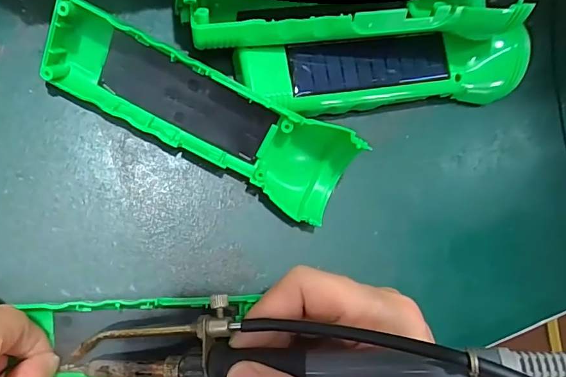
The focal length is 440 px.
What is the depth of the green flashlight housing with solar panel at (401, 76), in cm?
25.0
